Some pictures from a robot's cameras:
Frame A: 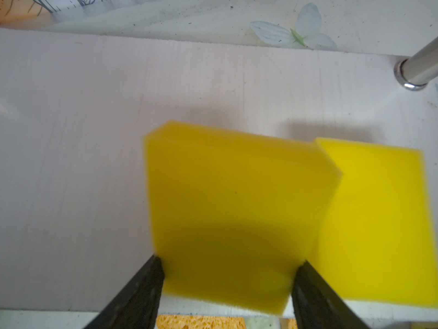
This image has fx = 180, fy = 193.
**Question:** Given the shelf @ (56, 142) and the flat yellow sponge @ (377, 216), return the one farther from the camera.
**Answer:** The shelf.

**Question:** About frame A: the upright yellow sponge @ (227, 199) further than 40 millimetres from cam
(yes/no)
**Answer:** Yes.

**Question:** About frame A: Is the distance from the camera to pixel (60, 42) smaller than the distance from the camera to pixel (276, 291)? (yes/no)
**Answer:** No.

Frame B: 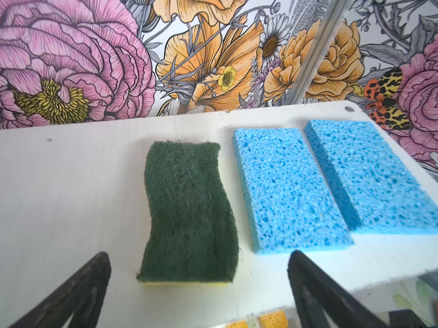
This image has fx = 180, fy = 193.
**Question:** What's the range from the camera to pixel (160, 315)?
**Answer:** 121 millimetres.

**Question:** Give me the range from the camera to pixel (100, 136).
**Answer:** 197 millimetres.

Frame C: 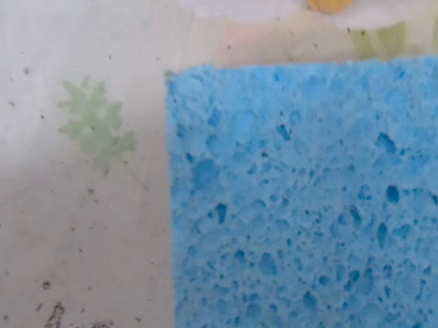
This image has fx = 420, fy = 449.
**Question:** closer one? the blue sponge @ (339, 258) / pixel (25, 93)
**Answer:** The blue sponge @ (339, 258).

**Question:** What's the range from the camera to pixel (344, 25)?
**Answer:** 146 millimetres.

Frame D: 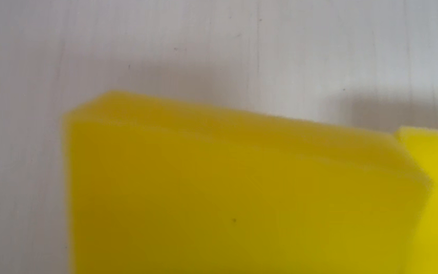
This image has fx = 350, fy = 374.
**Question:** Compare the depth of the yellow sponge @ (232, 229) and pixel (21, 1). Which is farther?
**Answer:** Pixel (21, 1).

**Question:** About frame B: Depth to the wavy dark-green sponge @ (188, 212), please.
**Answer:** 137 millimetres.

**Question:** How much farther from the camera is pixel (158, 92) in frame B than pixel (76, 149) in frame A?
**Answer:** 248 millimetres.

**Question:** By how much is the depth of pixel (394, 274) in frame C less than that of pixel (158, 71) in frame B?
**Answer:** 284 millimetres.

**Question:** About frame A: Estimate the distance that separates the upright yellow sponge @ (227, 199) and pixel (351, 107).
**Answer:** 148 millimetres.

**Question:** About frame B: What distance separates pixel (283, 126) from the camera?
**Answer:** 243 millimetres.

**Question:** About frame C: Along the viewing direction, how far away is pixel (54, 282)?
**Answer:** 159 millimetres.

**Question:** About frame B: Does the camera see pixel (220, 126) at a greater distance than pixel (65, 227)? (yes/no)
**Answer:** Yes.

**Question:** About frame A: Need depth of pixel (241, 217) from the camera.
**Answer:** 72 millimetres.

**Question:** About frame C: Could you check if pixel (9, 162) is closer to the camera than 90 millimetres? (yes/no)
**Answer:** No.

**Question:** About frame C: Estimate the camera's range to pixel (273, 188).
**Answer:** 87 millimetres.

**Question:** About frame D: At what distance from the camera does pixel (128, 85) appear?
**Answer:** 150 millimetres.

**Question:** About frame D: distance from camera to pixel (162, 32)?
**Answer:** 158 millimetres.

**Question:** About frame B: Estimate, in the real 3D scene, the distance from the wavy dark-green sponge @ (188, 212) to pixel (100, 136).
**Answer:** 142 millimetres.

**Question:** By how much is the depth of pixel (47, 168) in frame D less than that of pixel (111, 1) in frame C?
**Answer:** 41 millimetres.

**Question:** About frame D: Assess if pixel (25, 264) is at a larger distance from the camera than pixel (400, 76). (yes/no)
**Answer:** No.

